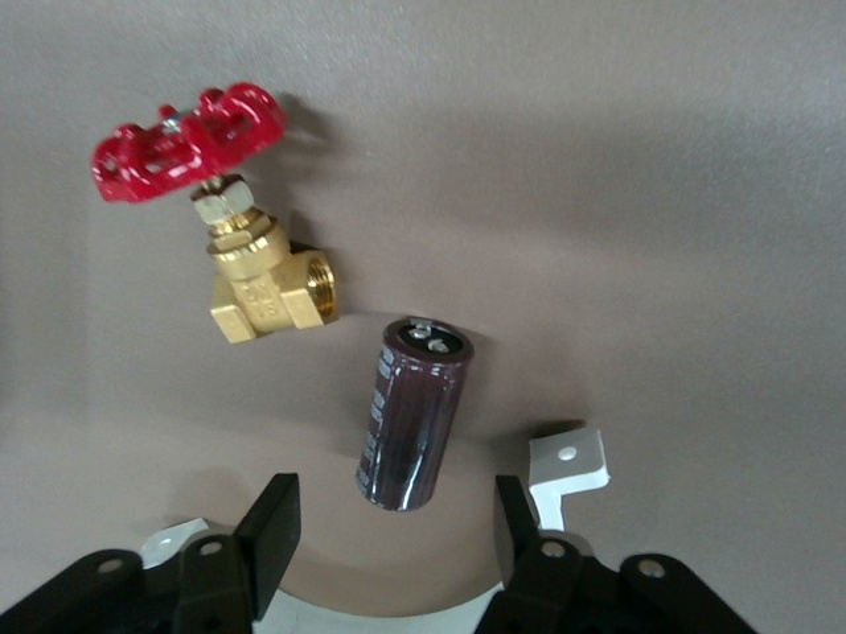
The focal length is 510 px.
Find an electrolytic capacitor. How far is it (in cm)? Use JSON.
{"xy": [414, 411], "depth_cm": 16.0}
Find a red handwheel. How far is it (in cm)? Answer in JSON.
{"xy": [231, 130], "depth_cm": 12.6}
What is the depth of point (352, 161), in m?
0.16
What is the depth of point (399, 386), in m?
0.16
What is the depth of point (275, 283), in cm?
15.3
